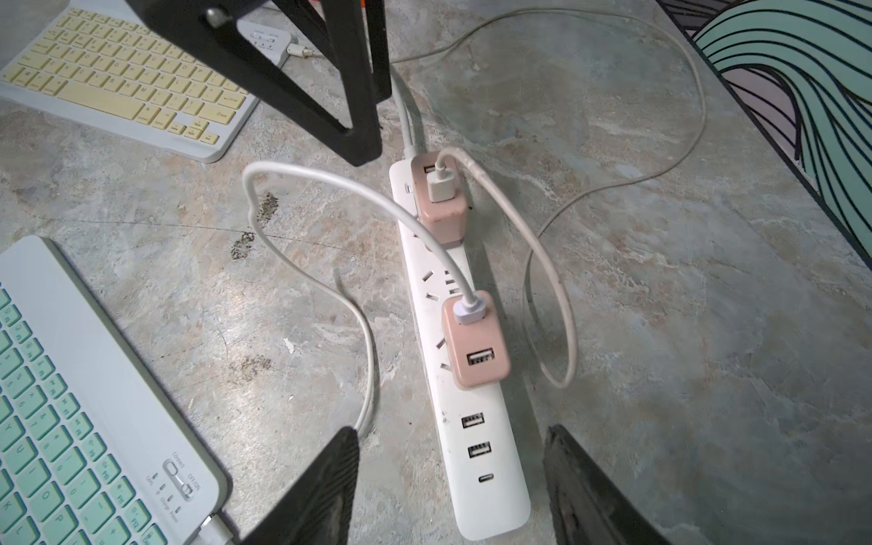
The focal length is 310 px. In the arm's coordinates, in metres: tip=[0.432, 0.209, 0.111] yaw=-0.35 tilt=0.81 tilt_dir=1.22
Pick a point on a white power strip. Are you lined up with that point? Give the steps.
White power strip: at (477, 439)
Where the gripper would land if lowered straight down: (445, 420)
Error right in the image ~ 0.017 m
Error up in the image ~ -0.010 m
Image right, in the arm's axes = (cos(yaw), sin(yaw)) = (cos(-0.35), sin(-0.35)) = (0.939, -0.343)
Image up, in the arm's axes = (-sin(yaw), cos(yaw)) = (0.343, 0.939)
Move = error right * image right + error up * image up = 0.017 * (0.939, -0.343) + (-0.010) * (0.343, 0.939) = (0.013, -0.015) m
Goal = tip + move = (0.432, 0.209) + (0.013, -0.015) = (0.445, 0.194) m
Distance to move = sqrt(0.013**2 + (-0.015)**2) = 0.01985 m
Lined up (within 0.02 m)? 0.01985 < 0.02, so yes
